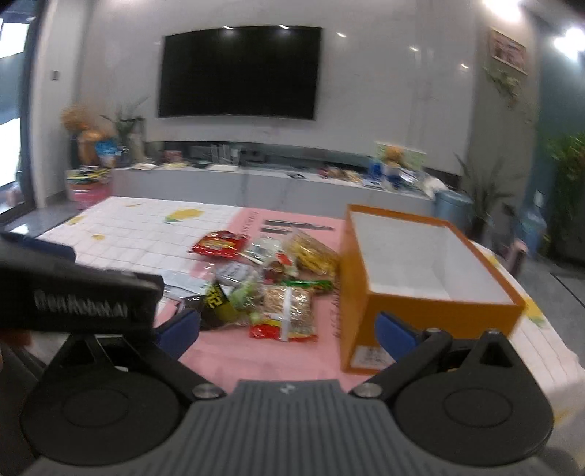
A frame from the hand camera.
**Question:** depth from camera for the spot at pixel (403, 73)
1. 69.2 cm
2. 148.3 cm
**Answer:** 2

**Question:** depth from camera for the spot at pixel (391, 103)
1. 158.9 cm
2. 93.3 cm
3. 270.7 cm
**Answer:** 1

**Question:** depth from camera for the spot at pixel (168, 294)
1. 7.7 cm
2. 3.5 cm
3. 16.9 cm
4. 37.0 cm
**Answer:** 4

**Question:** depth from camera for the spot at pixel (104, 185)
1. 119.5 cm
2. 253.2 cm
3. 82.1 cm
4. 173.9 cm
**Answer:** 4

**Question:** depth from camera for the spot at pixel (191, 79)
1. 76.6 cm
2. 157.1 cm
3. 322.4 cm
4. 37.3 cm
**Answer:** 2

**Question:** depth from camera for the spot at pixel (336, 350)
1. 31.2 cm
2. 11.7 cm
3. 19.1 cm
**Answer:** 1

